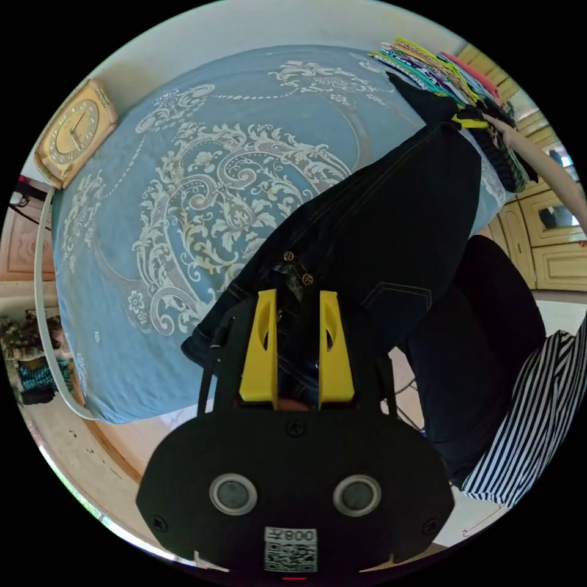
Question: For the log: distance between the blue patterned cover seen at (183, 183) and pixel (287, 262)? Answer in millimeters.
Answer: 205 millimeters.

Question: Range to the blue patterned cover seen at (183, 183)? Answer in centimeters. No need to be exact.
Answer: 19 centimeters.

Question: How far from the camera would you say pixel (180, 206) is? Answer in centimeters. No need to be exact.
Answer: 19 centimeters.

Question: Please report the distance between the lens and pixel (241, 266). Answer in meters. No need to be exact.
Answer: 0.19 meters.

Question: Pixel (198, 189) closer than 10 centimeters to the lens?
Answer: No.

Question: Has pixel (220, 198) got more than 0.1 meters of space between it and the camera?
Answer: Yes.

